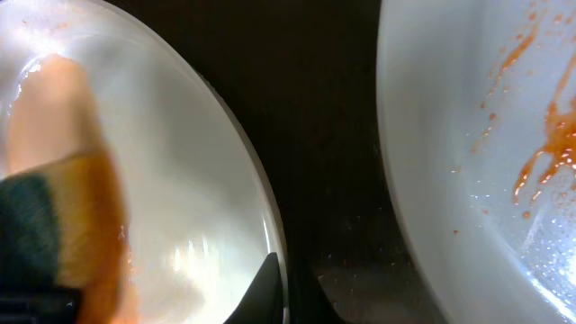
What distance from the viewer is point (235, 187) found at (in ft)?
0.356

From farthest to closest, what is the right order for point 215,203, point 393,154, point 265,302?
point 215,203 > point 393,154 > point 265,302

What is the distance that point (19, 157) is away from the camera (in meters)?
0.156

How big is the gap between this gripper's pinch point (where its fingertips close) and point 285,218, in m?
0.016

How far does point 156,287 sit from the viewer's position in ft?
0.423

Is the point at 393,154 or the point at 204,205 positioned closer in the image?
the point at 393,154

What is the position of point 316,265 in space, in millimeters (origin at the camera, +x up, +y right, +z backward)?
(-36, 11, -100)

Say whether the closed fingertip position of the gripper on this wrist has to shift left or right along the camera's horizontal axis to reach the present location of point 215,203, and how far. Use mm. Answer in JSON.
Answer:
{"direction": "left", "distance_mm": 27}

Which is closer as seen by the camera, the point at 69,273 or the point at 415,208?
the point at 415,208

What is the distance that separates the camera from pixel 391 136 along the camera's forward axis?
8.3 centimetres

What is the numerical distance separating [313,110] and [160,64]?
6.4cm

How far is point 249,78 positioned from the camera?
98 millimetres

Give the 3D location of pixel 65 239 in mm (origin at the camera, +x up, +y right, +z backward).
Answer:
(-34, -96, -126)

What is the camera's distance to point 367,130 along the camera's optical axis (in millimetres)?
86

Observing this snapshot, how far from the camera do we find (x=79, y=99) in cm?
13.3

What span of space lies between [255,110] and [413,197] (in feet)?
0.185

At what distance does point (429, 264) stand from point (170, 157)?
0.099 m

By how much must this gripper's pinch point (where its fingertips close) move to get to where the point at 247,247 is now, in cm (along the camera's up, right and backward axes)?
(0.3, -1.4, -1.5)

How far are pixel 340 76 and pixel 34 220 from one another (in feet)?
0.455

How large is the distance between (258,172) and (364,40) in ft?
0.177

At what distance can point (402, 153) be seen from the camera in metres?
0.082

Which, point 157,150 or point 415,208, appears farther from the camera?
point 157,150

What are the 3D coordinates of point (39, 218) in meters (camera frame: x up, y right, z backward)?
(-0.025, -0.106, -0.124)

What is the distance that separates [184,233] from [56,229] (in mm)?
57

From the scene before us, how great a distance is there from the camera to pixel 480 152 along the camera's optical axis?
6.9 centimetres

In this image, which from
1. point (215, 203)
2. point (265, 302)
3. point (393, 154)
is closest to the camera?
point (265, 302)

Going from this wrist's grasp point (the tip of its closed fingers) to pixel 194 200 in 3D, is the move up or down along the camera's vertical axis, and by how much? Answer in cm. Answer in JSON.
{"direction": "up", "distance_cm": 1.9}
